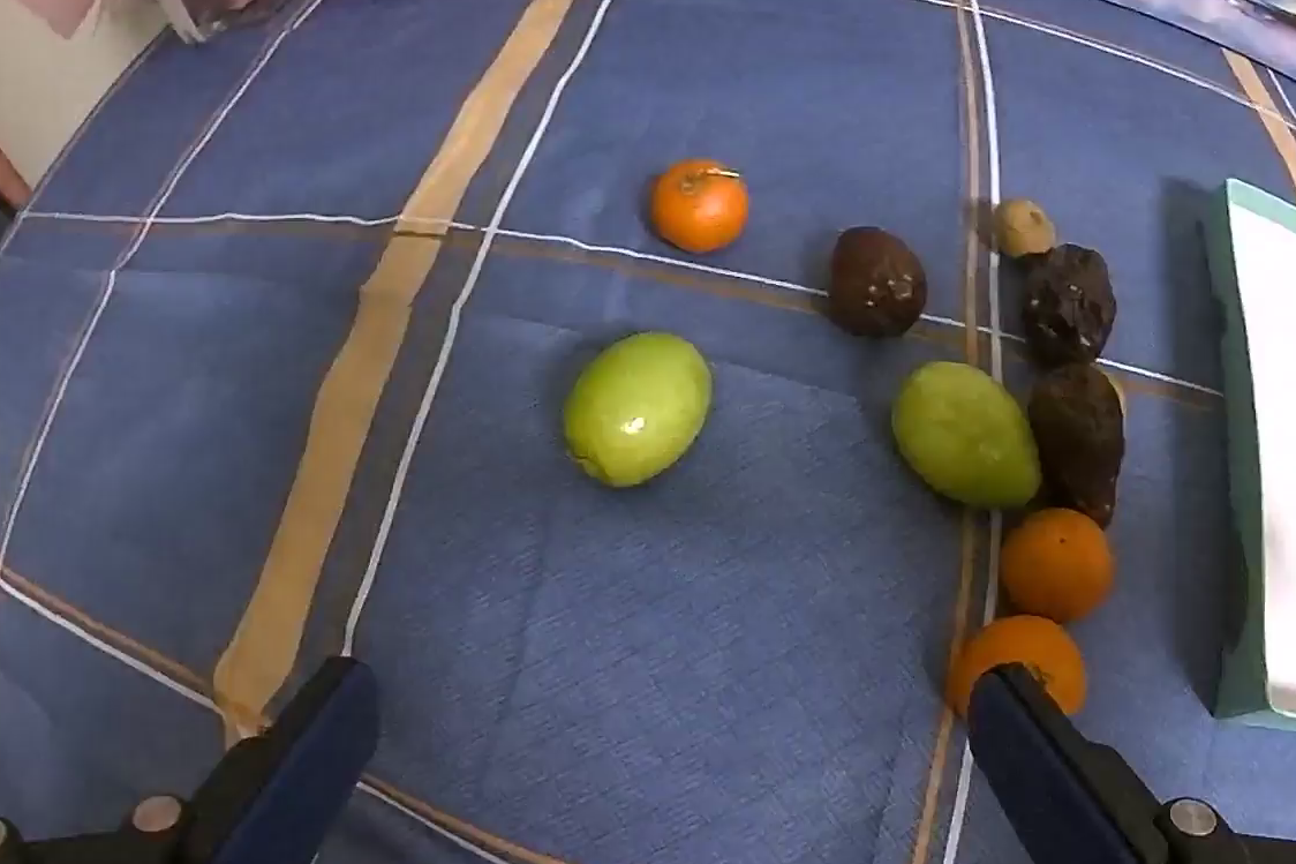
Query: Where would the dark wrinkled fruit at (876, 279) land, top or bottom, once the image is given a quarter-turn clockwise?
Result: bottom
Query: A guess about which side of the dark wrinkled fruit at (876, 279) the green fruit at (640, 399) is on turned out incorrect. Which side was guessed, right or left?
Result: right
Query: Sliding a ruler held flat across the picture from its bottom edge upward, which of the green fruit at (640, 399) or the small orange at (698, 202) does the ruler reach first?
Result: the green fruit
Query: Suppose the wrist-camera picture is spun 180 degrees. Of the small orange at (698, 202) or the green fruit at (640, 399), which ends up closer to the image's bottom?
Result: the small orange
